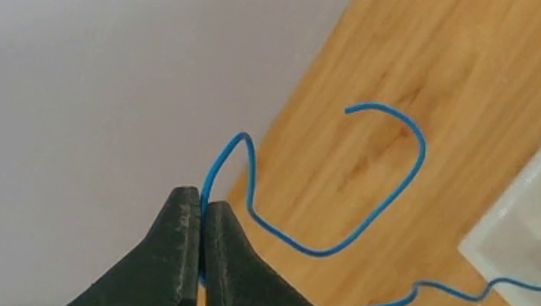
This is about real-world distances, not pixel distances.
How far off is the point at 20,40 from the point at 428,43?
368 millimetres

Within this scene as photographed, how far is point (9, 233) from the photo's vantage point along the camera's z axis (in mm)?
656

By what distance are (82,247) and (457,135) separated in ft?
1.375

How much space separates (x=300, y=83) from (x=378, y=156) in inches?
5.50

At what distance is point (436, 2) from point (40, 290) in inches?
20.76

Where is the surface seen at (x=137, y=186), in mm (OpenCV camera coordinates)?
(-148, 36, 700)

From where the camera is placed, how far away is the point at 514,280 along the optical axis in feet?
1.432

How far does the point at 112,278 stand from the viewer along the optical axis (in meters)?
0.092

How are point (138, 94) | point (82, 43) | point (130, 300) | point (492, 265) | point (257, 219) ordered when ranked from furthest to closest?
point (257, 219) > point (138, 94) > point (82, 43) > point (492, 265) > point (130, 300)

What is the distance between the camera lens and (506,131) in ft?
1.756

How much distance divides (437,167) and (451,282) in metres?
0.098

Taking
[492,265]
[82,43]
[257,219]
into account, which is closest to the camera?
[492,265]

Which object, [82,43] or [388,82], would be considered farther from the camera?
[388,82]

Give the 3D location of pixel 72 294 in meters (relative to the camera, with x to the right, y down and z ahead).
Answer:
(-0.239, 0.170, 0.755)

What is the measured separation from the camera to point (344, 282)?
0.622 meters

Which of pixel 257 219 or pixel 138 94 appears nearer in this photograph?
pixel 138 94

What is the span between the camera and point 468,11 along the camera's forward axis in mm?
579

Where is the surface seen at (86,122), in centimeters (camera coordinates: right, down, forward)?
(-18.2, -3.0, 62.0)

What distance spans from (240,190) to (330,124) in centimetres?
14.7

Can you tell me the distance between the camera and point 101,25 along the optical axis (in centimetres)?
56.4

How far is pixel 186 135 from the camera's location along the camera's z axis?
68.9 centimetres

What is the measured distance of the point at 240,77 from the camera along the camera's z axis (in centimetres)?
67.7

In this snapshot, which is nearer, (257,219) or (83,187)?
(83,187)
